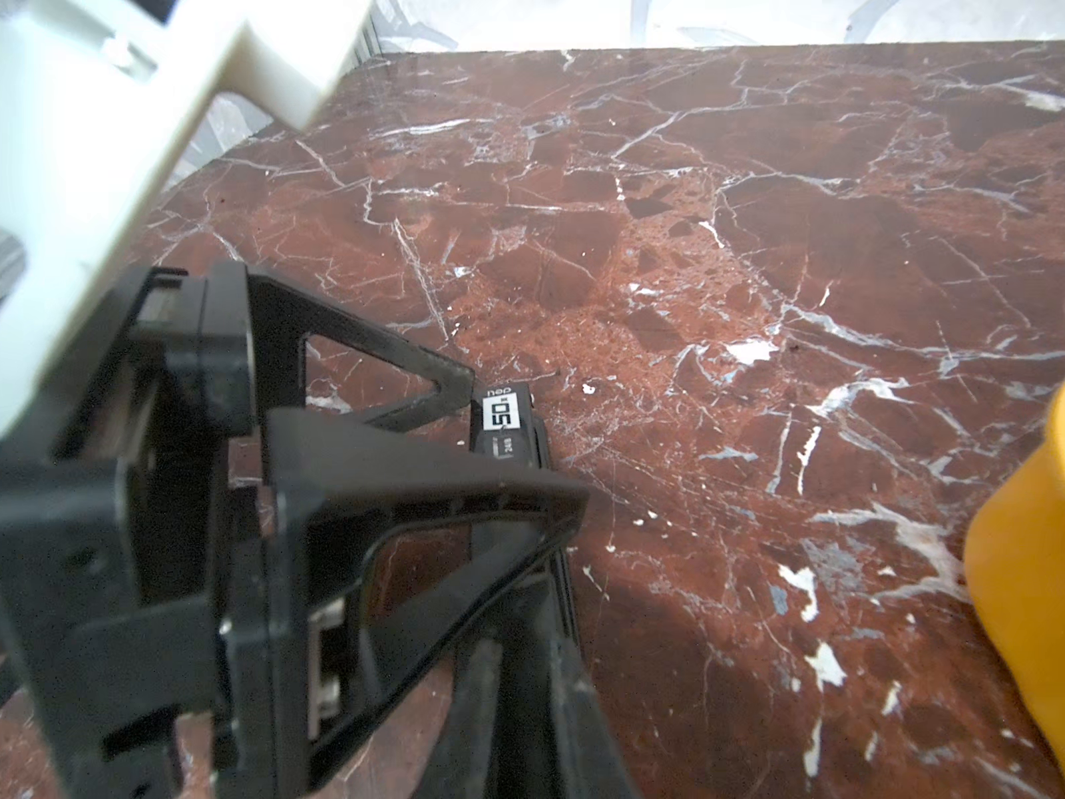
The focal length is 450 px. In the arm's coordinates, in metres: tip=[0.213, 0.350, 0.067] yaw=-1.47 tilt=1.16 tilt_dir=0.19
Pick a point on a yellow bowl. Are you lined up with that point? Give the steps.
Yellow bowl: pixel (1034, 570)
Going straight down, the gripper lands at: (514, 662)
Offset right in the image ≈ 0.122 m
Offset up in the image ≈ 0.017 m
Image right, in the arm's axes = (cos(yaw), sin(yaw)) = (cos(-1.47), sin(-1.47)) = (0.101, -0.995)
Image up, in the arm's axes = (-sin(yaw), cos(yaw)) = (0.995, 0.101)
Move = offset right × image right + offset up × image up = 0.122 × (0.101, -0.995) + 0.017 × (0.995, 0.101) = (0.029, -0.120) m
New position = tip + move = (0.213, 0.350) + (0.029, -0.120) = (0.242, 0.230) m
Length of the move = √(0.029² + (-0.120)²) = 0.123 m
Lined up (within 0.02 m)? 0.123 ≥ 0.02, so no
